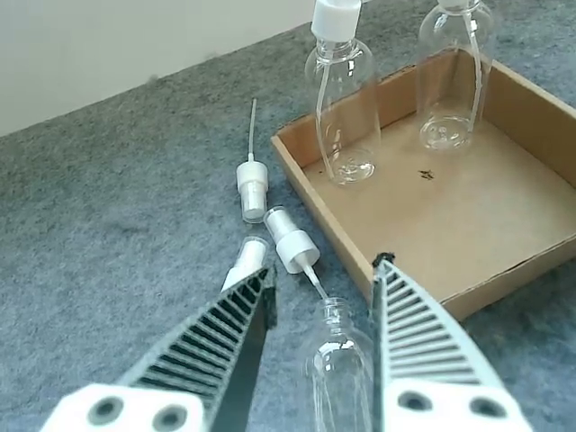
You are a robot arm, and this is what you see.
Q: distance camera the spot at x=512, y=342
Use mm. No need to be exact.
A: 205
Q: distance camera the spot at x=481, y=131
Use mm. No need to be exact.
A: 286
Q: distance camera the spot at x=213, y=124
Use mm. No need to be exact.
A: 359
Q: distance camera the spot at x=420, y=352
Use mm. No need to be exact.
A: 90
